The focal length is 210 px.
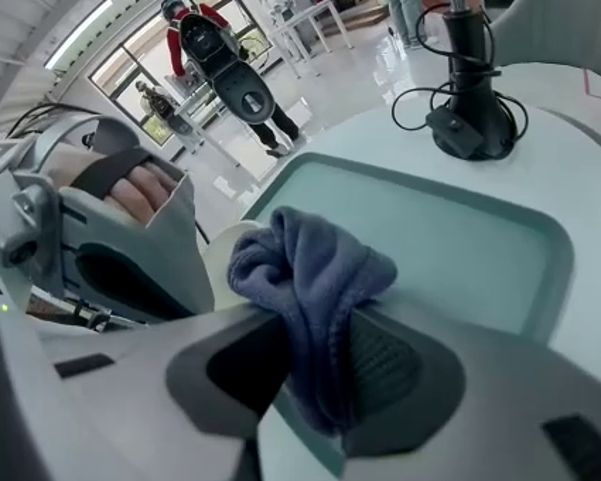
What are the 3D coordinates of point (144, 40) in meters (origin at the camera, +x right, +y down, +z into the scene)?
(-2.843, -3.242, 2.203)

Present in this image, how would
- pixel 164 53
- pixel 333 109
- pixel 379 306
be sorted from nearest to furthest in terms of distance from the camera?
pixel 379 306, pixel 333 109, pixel 164 53

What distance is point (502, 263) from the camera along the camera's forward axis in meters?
0.126

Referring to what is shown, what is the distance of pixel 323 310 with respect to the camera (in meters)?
0.095

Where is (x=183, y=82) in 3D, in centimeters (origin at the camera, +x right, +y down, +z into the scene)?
(-94.6, -116.2, 124.6)

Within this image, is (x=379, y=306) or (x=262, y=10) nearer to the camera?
(x=379, y=306)

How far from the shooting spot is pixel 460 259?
0.147m

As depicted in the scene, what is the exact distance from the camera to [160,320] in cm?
13.5

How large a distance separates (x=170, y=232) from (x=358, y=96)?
181.6 centimetres

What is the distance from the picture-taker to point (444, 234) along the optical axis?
16.2 centimetres

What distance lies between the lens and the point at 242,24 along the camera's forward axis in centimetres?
261.8

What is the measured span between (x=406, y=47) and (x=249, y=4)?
10.391ft

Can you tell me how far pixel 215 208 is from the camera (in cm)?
205.3

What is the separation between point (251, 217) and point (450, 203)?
0.856 feet

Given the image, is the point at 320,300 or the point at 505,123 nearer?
the point at 320,300

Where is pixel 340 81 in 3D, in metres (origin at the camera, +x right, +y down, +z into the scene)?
(0.384, -1.555, 1.696)

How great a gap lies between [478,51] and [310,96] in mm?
2201

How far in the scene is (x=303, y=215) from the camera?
108 millimetres

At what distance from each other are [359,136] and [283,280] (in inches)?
9.84

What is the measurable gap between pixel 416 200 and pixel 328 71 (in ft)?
8.466

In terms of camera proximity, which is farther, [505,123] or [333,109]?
[333,109]

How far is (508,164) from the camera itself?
0.461 ft

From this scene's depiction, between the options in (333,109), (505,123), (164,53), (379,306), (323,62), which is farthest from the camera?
(164,53)
